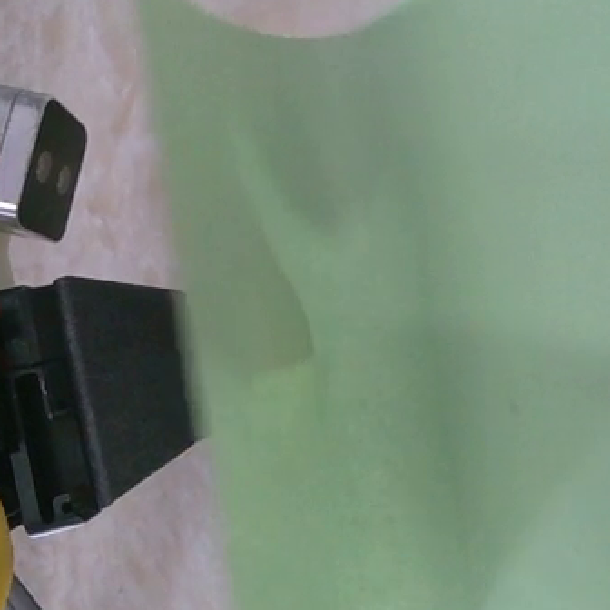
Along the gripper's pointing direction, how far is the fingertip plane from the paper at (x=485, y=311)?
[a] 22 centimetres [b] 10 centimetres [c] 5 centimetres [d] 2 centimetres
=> b
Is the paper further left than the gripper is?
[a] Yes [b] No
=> b
